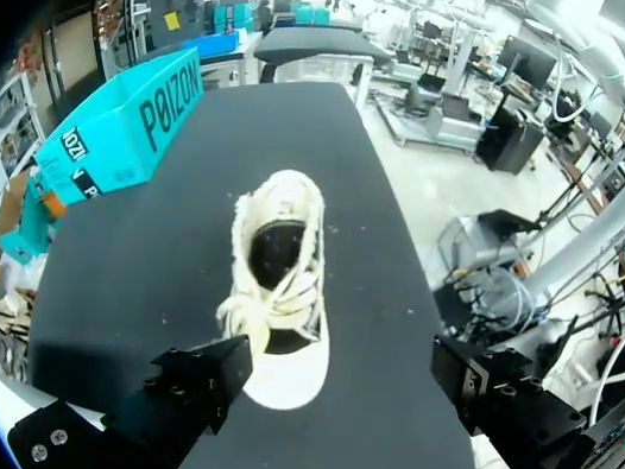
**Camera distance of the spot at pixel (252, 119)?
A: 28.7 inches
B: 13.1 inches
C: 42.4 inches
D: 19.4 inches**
D

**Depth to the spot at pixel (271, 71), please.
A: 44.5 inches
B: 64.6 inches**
A

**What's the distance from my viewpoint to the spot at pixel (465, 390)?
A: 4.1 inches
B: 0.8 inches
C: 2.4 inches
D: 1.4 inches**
C

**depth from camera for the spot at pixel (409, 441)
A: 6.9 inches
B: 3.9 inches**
A

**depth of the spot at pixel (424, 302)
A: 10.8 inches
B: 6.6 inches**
A

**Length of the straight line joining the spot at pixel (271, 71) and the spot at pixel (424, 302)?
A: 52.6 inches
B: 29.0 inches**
A

